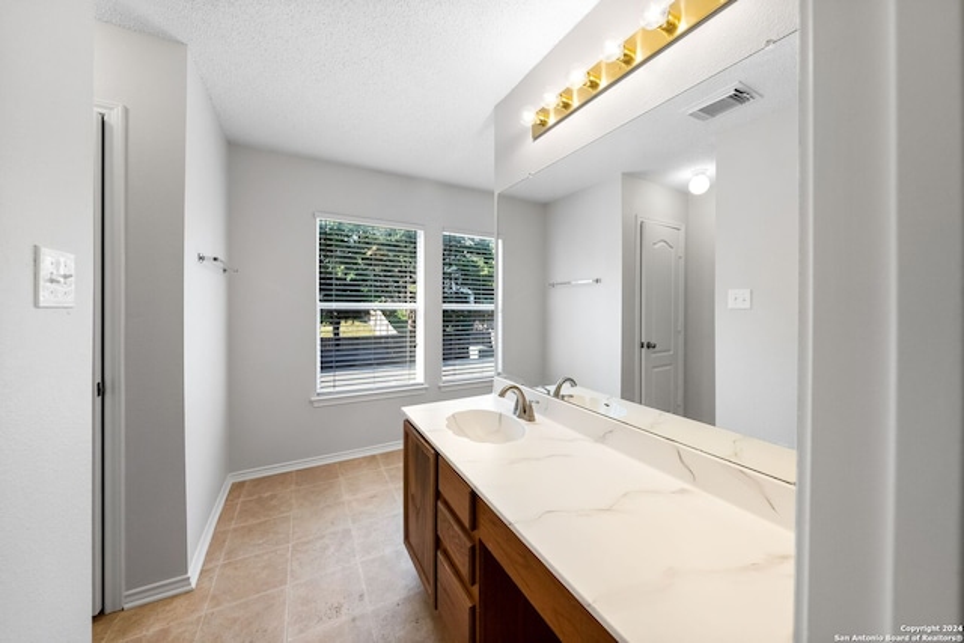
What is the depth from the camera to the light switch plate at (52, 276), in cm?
79.7
